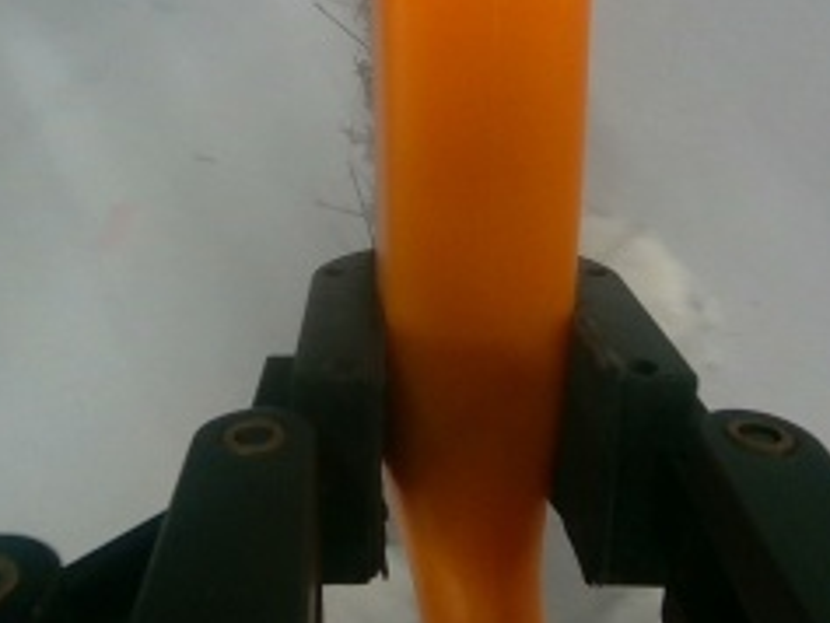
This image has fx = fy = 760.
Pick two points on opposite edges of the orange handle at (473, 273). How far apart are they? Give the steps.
True size ≈ 2.2 cm
Endpoints: (379, 273), (572, 273)
Apparent size = 572 - 379 = 193 px
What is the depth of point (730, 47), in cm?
14.6
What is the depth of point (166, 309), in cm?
18.0
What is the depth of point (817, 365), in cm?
13.6
